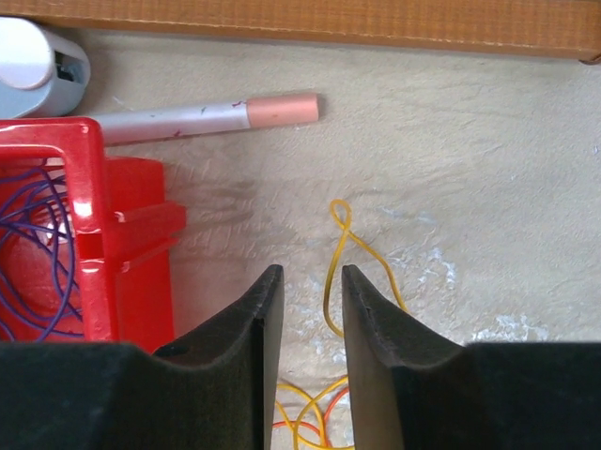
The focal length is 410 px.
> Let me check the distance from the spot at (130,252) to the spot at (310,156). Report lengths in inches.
Estimated: 3.6 inches.
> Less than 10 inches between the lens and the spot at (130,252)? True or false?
True
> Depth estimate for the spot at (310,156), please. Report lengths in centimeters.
Around 18.7 centimeters.
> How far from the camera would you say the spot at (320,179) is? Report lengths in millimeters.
About 188 millimeters from the camera.
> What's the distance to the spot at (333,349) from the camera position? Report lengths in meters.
Looks like 0.198 meters.
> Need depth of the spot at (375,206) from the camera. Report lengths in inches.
Around 7.4 inches.
